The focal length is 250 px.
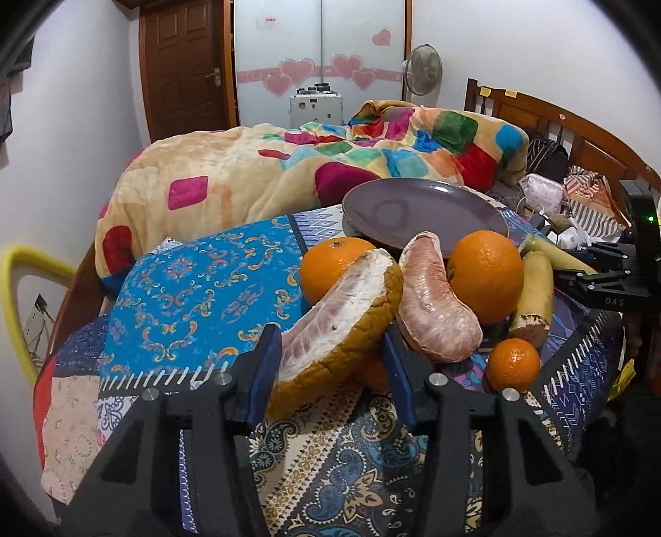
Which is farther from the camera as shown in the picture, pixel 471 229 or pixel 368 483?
pixel 471 229

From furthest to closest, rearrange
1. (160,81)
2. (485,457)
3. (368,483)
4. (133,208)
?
(160,81), (133,208), (368,483), (485,457)

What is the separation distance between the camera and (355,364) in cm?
10.5

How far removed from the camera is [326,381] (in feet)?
0.338

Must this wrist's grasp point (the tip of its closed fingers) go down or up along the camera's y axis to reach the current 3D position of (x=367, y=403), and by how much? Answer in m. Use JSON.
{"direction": "down", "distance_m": 0.044}

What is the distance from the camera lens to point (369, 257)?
0.128 metres

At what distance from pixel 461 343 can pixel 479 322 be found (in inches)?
1.04

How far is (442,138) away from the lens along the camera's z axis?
0.683 meters

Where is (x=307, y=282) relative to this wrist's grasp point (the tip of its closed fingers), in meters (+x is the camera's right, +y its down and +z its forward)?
(-0.015, -0.024, 0.032)

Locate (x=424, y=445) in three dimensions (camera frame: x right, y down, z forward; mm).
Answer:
(50, 96, 105)

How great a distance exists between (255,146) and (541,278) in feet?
2.424

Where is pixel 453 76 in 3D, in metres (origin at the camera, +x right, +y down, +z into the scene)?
(0.898, -1.402, 1.318)

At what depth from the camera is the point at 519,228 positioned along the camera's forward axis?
0.907 ft

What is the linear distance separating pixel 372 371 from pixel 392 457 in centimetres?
5.1

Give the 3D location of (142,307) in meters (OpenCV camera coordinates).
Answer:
(-0.177, 0.038, 0.187)

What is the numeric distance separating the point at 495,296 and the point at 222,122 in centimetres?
267.2

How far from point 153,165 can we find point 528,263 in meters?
0.742

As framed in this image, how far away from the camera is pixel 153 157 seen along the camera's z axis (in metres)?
0.499

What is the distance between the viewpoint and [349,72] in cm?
163.5

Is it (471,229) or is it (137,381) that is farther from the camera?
(471,229)

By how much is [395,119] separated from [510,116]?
894mm

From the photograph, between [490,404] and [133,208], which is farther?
[133,208]

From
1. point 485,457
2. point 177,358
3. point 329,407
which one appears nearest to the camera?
point 485,457

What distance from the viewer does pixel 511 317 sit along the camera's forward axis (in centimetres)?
14.8

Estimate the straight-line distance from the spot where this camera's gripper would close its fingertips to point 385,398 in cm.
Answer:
5.3

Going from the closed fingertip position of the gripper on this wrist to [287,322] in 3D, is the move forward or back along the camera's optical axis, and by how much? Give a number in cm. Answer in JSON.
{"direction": "forward", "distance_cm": 5.0}

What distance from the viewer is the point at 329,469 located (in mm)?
99
